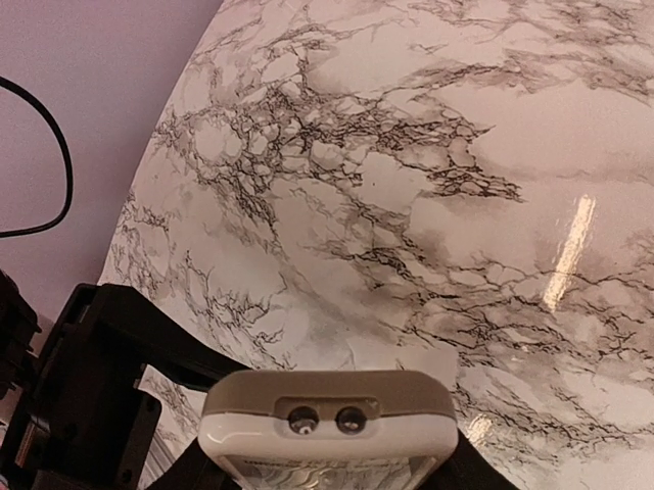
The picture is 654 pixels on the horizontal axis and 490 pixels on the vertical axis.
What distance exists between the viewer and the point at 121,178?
22.40 inches

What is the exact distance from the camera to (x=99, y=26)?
441 millimetres

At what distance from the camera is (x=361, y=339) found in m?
0.24

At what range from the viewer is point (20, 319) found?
0.09 m

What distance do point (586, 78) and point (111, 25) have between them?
66.5 cm

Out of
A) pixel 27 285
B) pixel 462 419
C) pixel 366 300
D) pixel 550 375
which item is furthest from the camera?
pixel 27 285

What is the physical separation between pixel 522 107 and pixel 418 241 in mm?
122

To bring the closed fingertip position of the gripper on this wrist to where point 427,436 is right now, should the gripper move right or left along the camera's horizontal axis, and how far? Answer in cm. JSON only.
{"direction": "right", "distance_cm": 1.6}

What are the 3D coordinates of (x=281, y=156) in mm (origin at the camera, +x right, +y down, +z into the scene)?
(-36, -82, 328)

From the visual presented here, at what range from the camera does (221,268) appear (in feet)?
1.13

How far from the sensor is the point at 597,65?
0.17 m

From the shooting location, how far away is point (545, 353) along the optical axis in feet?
0.56

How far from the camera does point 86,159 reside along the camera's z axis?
0.51m

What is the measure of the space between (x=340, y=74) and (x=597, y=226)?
253mm

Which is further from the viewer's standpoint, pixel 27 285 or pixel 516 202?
pixel 27 285

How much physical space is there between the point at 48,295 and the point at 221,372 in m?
0.63

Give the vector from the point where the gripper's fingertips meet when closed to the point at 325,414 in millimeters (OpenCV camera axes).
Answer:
(-1, -23, -40)

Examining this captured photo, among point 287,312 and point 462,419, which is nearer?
point 462,419

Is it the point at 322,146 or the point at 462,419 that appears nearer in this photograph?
the point at 462,419

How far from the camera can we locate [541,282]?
0.18m

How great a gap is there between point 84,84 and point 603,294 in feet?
2.31

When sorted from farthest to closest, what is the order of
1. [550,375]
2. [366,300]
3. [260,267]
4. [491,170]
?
[260,267] → [366,300] → [491,170] → [550,375]

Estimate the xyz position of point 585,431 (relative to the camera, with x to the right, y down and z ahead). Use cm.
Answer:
(15.4, 11.0, 14.3)

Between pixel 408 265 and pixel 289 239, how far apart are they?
110 millimetres

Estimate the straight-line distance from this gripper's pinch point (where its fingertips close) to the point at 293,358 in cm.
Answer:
18.4

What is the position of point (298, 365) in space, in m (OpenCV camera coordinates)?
(-0.016, 0.098, 0.268)

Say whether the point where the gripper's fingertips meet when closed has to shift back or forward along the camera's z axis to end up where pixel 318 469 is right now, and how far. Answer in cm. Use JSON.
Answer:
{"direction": "back", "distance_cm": 3.8}
